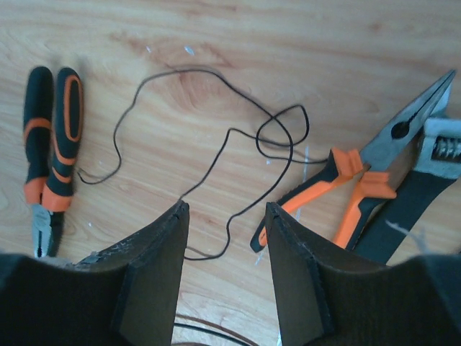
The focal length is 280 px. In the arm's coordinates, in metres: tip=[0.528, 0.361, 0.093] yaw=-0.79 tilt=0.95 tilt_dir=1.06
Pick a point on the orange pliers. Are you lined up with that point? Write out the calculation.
Orange pliers: at (372, 191)
Going straight down, the gripper lands at: (252, 199)
Error right in the picture ≈ 0.080 m
Error up in the picture ≈ 0.008 m
Picture right, in the arm's axes = (cos(yaw), sin(yaw)) = (cos(-0.79), sin(-0.79)) = (0.704, -0.710)
Picture up, in the arm's axes = (-sin(yaw), cos(yaw)) = (0.710, 0.704)
Move = error right × picture right + error up × picture up = 0.080 × (0.704, -0.710) + 0.008 × (0.710, 0.704) = (0.062, -0.051) m
New position = tip + move = (0.528, 0.361) + (0.062, -0.051) = (0.590, 0.310) m
Distance to move = √(0.062² + (-0.051)²) = 0.080 m
Lined up (within 0.02 m)? 0.080 ≥ 0.02, so no
